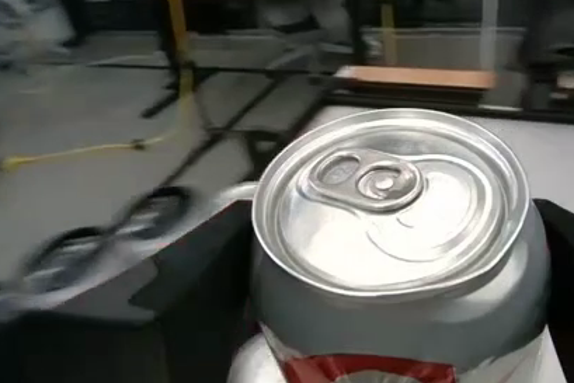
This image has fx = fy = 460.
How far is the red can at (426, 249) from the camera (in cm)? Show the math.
True span ~ 5.7 cm
Edge pixels: (254, 249), (549, 249)
Span in the image = 549 - 254 = 295 px
Distance = focal length * true span / span in the image = 460 * 5.7 / 295 = 8.9 cm
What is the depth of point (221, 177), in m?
2.211
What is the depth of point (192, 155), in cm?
242.8
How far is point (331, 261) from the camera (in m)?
0.085
